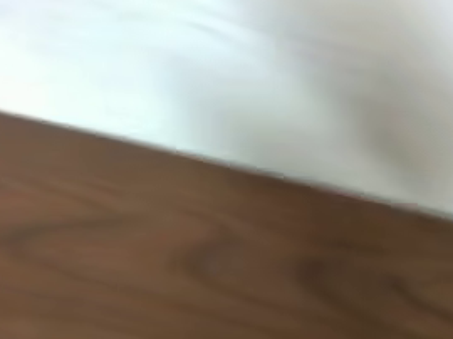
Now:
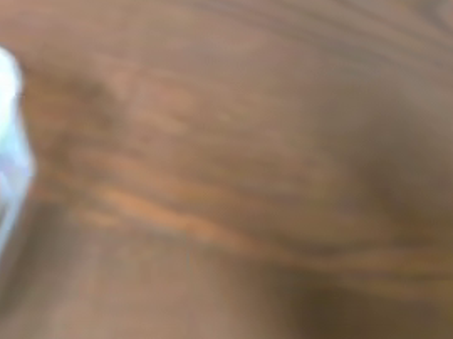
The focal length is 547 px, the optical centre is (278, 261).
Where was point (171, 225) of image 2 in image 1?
out of view
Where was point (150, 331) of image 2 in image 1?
out of view
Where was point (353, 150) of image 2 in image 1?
out of view
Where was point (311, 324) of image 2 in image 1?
out of view
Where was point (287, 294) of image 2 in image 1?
out of view
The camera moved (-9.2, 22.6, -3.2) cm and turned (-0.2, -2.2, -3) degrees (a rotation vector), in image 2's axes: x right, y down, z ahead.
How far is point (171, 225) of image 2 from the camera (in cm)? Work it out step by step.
Same point in image 1: out of view, so can't triangulate
Depth by eye ~ 35.8 cm
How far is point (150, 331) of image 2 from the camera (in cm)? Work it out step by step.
Same point in image 1: out of view, so can't triangulate
Depth by eye ~ 33.2 cm
